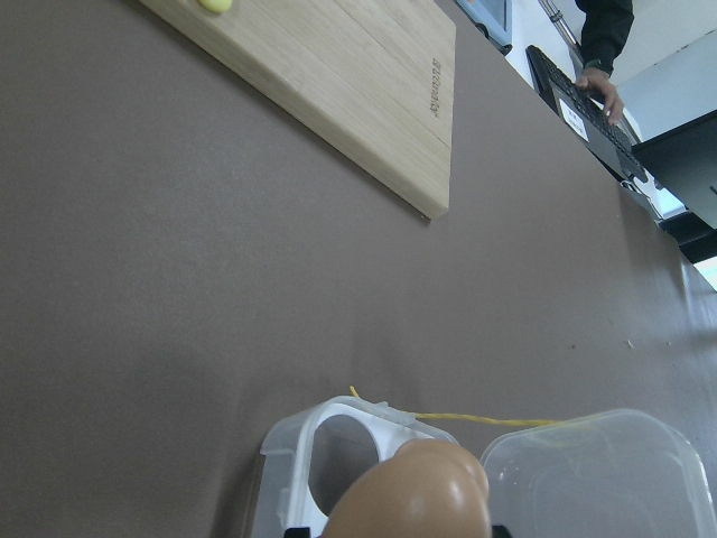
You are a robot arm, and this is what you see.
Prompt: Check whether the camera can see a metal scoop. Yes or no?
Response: no

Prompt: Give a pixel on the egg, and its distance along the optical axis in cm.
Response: x=413, y=493, 14.4 centimeters

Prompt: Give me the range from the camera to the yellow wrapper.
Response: I can't see the yellow wrapper here.

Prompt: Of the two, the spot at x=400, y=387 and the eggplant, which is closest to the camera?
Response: I can't spot any eggplant.

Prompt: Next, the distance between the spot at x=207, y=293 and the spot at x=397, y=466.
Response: Around 12.6 centimeters.

